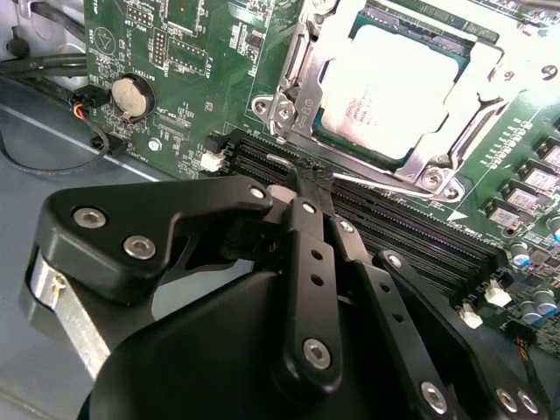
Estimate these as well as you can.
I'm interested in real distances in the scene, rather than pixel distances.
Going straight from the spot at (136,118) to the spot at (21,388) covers 13 cm.
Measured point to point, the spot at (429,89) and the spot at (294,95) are 5 cm apart.
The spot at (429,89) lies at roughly 13 cm from the camera.
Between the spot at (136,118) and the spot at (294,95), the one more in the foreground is the spot at (294,95).
